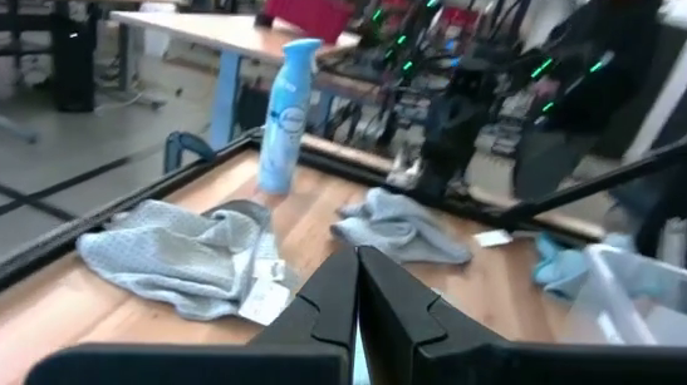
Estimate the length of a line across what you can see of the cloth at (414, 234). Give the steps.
Physical size ≈ 20.4 cm
Edge pixels: (344, 207), (470, 256)
Size in pixels = √((470 − 344)² + (256 − 207)²) = 135 px
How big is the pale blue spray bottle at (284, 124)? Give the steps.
Physical size ≈ 24.0 cm
Edge pixels: (271, 192), (302, 40)
Size in pixels = √((302 − 271)² + (192 − 40)²) = 155 px
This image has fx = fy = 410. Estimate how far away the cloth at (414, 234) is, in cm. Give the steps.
Depth = focal length × physical size / size in pixels = 410 × 20.4 / 135 = 62.0 cm
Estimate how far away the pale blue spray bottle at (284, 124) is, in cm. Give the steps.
Depth = focal length × physical size / size in pixels = 410 × 24.0 / 155 = 63.5 cm
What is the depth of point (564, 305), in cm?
55.3
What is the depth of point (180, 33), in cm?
153.5
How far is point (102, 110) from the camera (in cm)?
324.3
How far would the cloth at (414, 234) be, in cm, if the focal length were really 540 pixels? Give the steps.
Depth = focal length × physical size / size in pixels = 540 × 20.4 / 135 = 81.6 cm
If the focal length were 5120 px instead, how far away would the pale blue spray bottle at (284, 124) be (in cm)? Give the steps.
Depth = focal length × physical size / size in pixels = 5120 × 24.0 / 155 = 792.8 cm
